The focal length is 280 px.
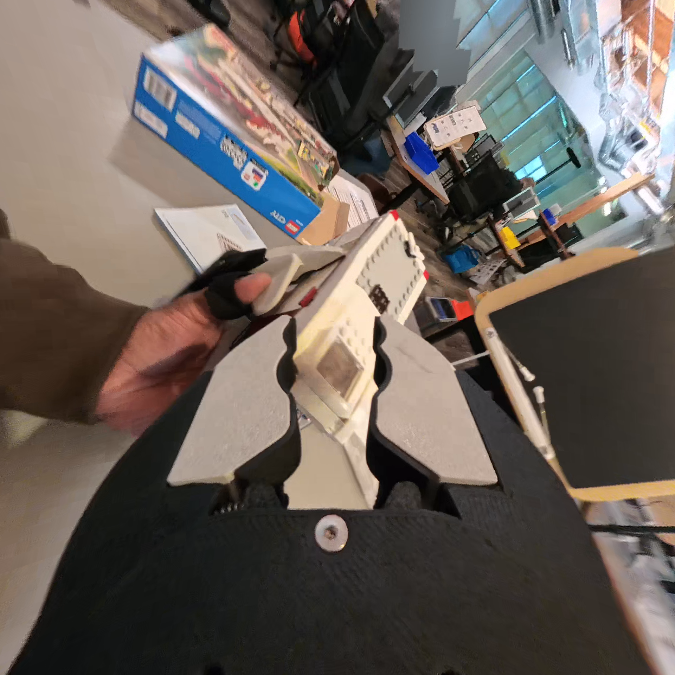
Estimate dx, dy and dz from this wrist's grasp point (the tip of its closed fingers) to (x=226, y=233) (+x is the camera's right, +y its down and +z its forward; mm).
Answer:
(-152, -134, 246)

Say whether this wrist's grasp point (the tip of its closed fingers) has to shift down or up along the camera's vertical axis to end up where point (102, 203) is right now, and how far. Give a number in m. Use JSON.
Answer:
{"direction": "up", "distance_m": 0.134}

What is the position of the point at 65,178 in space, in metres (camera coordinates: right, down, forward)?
(-0.274, -0.160, 0.285)

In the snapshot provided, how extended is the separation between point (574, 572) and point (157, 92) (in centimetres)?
51.9

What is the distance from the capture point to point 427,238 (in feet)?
12.882

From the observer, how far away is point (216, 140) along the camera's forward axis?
380mm

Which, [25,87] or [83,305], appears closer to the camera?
[83,305]

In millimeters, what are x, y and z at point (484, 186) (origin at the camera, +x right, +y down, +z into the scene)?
(1813, -1852, 3481)

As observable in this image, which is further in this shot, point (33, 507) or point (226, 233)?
point (226, 233)

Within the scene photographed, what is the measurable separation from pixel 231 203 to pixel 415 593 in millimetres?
485

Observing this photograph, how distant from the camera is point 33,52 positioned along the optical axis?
12.43 inches

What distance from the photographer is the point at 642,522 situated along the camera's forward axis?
142.1 centimetres

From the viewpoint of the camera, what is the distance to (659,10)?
3554 millimetres

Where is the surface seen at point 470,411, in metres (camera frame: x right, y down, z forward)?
(0.037, 0.020, 0.078)

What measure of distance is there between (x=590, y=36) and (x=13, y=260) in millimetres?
7765

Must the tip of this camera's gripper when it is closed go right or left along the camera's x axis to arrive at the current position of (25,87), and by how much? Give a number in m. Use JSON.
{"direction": "left", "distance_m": 0.323}

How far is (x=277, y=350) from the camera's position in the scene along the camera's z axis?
103 millimetres

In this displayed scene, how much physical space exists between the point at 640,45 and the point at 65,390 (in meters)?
7.374

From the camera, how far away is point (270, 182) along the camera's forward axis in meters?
0.418

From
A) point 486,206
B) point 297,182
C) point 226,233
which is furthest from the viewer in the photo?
point 486,206

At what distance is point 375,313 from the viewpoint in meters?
0.182

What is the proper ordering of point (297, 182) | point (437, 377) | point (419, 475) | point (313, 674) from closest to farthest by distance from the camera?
point (313, 674), point (419, 475), point (437, 377), point (297, 182)

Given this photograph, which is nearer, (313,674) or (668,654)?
(313,674)

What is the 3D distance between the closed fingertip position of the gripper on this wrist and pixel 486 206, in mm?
4207

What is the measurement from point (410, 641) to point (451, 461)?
0.034 metres

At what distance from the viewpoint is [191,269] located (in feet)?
1.107

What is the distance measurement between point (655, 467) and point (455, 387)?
1.607 ft
